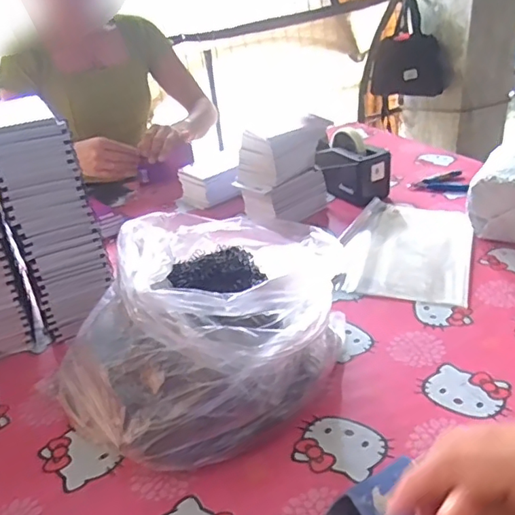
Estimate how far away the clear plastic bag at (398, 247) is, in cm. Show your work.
Opposite edges: (340, 242), (471, 260)
Actual span ≈ 21.0 cm
Apparent span = √((471 - 340)² + (260 - 242)²) = 132 px
Focal length ≈ 530 px
Distance from the camera = focal length · actual span / apparent span = 530 · 21.0 / 132 = 84.3 cm
